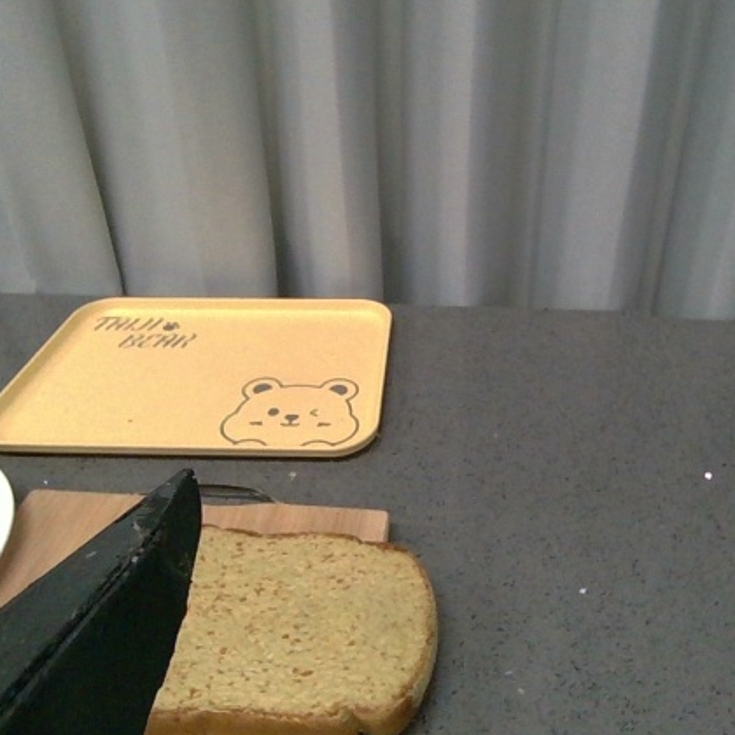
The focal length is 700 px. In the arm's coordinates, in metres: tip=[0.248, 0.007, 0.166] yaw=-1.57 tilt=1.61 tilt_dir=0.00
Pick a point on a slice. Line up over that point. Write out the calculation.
Slice: at (307, 639)
Going straight down, the gripper lands: below the image
Error right in the image ≈ -0.069 m
Error up in the image ≈ 0.158 m
Image right, in the arm's axes = (cos(yaw), sin(yaw)) = (cos(-1.57), sin(-1.57)) = (0.001, -1.000)
Image up, in the arm's axes = (-sin(yaw), cos(yaw)) = (1.000, 0.001)
Move = error right × image right + error up × image up = -0.069 × (0.001, -1.000) + 0.158 × (1.000, 0.001) = (0.158, 0.069) m
New position = tip + move = (0.248, 0.007) + (0.158, 0.069) = (0.406, 0.076) m
Length of the move = √(0.158² + 0.069²) = 0.172 m
Lined up before the move (within 0.02 m)? 0.172 ≥ 0.02, so no
